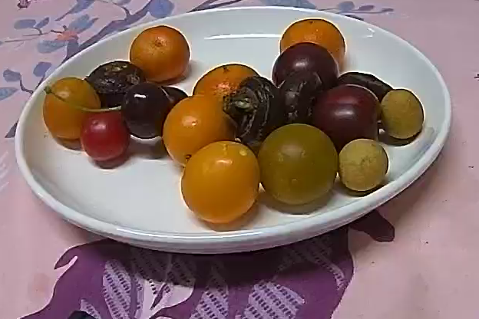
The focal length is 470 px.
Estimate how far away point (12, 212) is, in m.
0.24
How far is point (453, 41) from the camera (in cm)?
38.6
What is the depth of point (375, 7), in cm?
44.9
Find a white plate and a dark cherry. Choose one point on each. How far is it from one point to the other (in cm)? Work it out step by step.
White plate: at (134, 204), depth ≈ 23.3 cm
Dark cherry: at (147, 104), depth ≈ 24.8 cm
Offset across the image ≈ 5.4 cm
Depth offset = 24.8 - 23.3 = 1.5 cm
Straight-line distance = √(offset across the image² + depth offset²) = √(5.4² + 1.5²) = 5.6 cm
